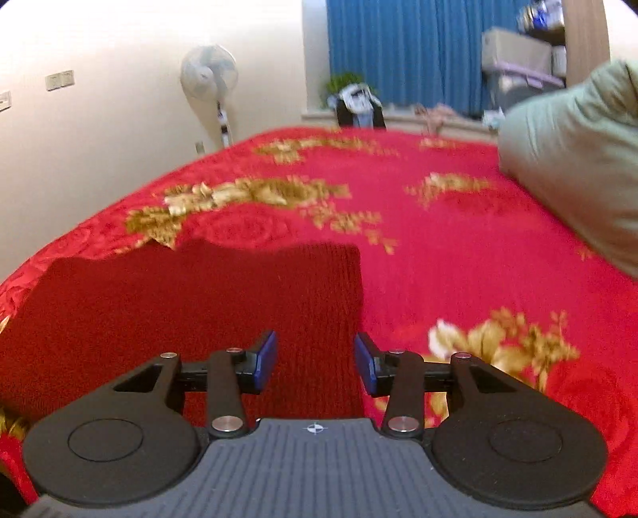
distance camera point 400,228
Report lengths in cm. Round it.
approximately 49 cm
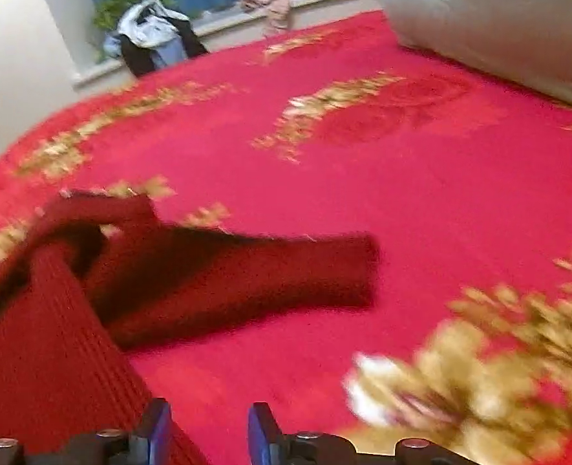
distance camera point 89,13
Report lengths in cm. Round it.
approximately 222 cm
